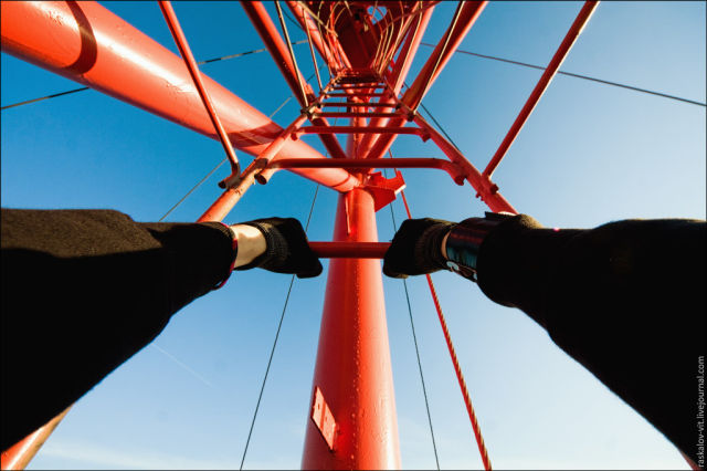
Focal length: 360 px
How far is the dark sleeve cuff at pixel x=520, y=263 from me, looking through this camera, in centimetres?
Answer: 52.7cm
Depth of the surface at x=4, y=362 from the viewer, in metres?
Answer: 0.336m
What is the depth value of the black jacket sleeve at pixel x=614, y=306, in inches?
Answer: 15.8in
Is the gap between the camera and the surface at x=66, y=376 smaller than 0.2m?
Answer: No
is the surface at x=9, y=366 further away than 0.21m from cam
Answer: Yes
